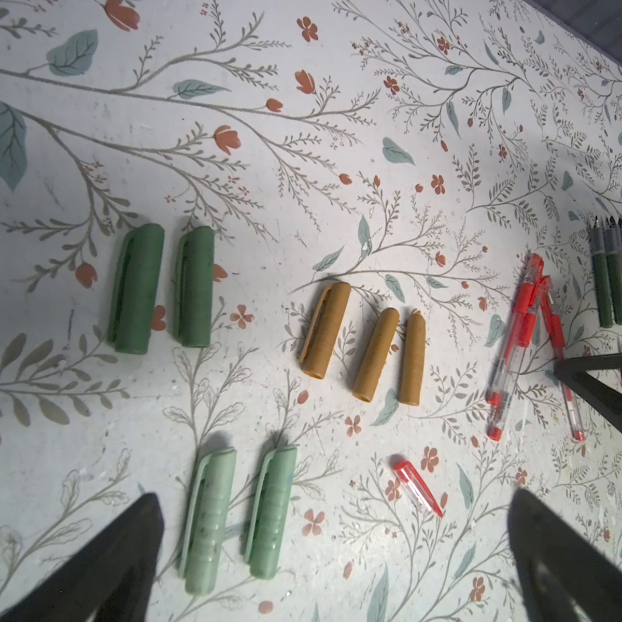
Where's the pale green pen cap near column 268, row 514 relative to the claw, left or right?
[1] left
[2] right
1
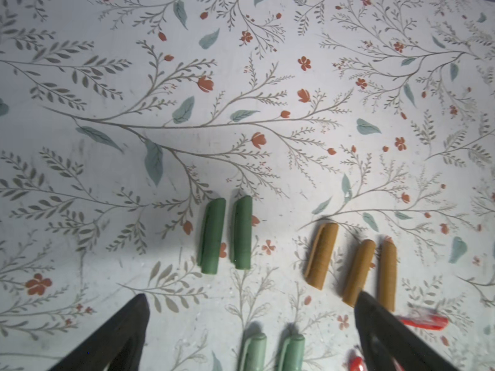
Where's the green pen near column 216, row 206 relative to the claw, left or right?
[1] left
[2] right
1
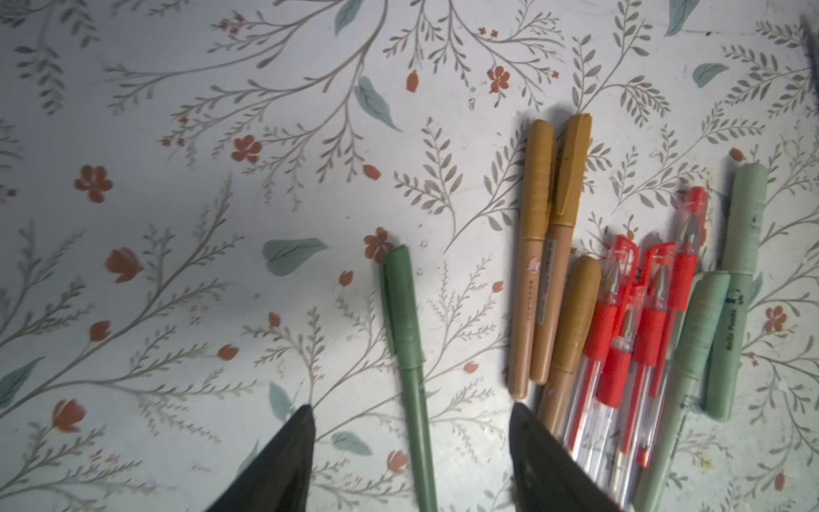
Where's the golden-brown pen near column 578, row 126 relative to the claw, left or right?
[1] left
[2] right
2
